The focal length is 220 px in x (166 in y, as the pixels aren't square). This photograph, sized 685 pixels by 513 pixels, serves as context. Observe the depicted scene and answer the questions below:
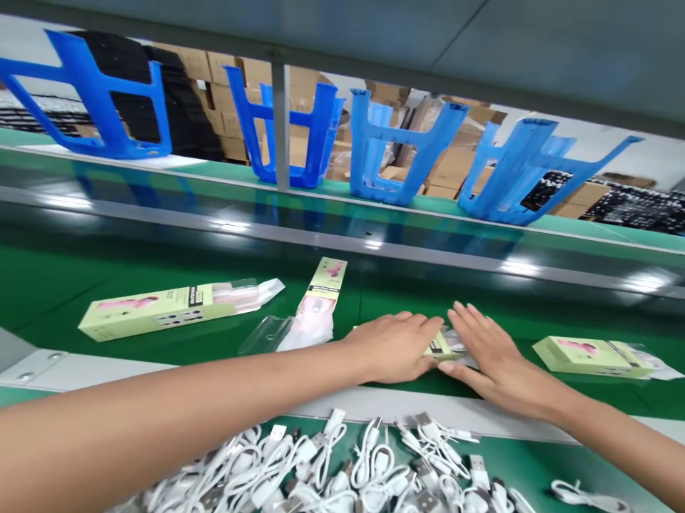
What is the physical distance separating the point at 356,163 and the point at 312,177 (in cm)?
20.8

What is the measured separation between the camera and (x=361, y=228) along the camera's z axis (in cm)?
105.3

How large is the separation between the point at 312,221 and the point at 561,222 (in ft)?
4.016

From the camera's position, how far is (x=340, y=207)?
97.2cm

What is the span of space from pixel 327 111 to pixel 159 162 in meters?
0.769

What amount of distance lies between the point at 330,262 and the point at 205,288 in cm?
20.1

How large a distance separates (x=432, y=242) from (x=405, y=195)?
34.7 centimetres

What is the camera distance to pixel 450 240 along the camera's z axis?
3.475 feet

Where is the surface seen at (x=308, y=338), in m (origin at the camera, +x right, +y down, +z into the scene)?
(-0.042, 0.136, 0.282)

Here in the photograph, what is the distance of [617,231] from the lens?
1064 mm

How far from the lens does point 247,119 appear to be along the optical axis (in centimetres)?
78.9

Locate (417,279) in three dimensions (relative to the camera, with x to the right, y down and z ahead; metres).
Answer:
(0.433, 0.178, 1.247)

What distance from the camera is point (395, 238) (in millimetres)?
1088

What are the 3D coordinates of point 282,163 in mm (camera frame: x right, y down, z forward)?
(-212, -440, 816)

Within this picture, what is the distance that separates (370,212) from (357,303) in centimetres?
69.7

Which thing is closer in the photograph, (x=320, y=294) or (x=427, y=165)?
(x=320, y=294)

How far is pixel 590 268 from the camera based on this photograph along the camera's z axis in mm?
1063

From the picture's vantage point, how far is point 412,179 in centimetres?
85.3

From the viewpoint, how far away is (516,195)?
1.002 m

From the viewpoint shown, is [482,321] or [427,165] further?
[427,165]
